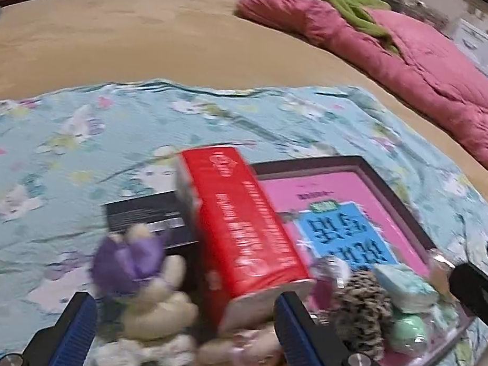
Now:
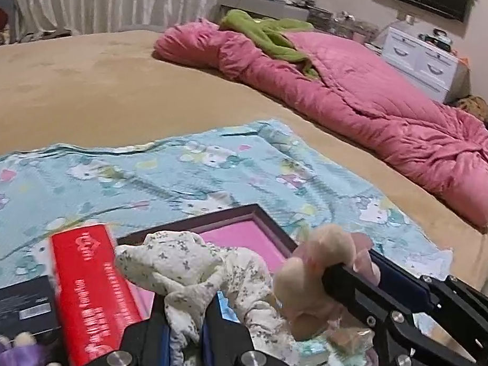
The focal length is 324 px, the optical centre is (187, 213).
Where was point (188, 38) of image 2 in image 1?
[273, 0]
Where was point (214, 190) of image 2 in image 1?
[317, 140]
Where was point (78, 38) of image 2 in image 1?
out of view
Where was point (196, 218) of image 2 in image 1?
[305, 160]
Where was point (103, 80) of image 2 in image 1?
[190, 29]
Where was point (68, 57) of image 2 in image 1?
[148, 7]
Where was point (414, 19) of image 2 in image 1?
[483, 14]
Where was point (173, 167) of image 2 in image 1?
[274, 114]
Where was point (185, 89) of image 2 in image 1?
[273, 47]
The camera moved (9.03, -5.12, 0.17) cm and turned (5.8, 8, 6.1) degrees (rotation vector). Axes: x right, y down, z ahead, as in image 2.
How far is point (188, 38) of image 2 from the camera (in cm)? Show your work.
Match in image 1: (273, 0)
Lens distortion: too large to triangulate
Depth ≈ 106.2 cm
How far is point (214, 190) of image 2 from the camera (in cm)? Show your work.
Match in image 1: (317, 140)
Lens distortion: too large to triangulate
Depth ≈ 55.4 cm
